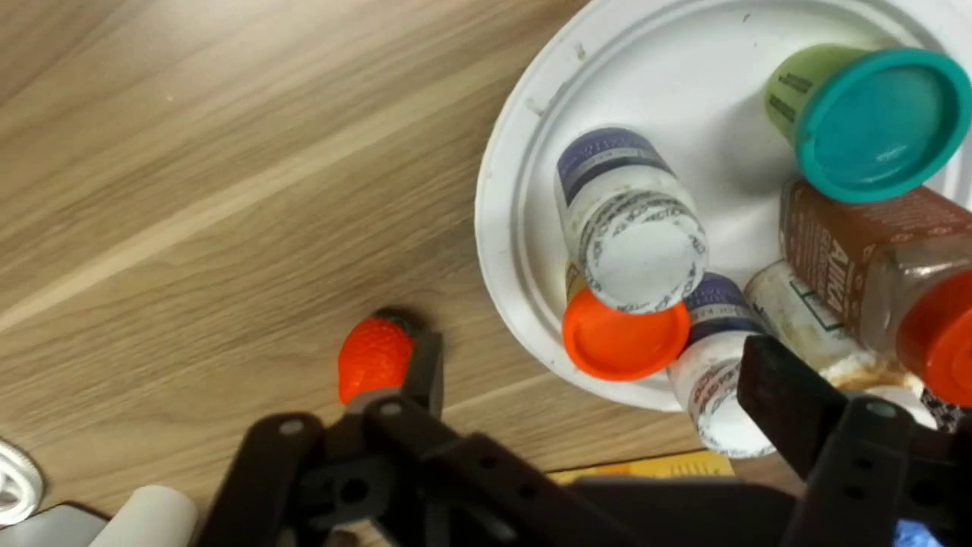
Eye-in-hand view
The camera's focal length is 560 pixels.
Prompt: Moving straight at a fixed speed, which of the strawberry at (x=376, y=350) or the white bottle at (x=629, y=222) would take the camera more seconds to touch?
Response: The strawberry.

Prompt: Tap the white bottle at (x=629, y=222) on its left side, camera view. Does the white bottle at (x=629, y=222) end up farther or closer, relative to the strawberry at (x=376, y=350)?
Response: Farther.

